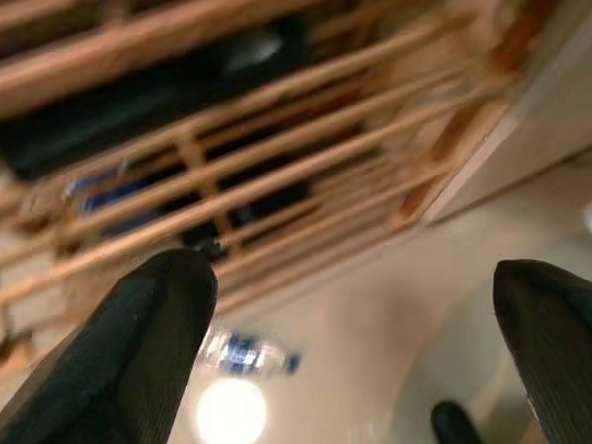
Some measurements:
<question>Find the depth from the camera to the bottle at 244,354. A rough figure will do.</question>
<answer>About 75 centimeters from the camera.</answer>
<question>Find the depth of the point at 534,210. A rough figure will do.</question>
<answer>About 84 centimeters from the camera.</answer>
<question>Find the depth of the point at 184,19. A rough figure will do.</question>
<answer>About 20 centimeters from the camera.</answer>
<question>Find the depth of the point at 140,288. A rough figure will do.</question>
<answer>About 7 centimeters from the camera.</answer>
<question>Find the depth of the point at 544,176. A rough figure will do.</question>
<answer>About 85 centimeters from the camera.</answer>
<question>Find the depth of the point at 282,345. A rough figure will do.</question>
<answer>About 75 centimeters from the camera.</answer>
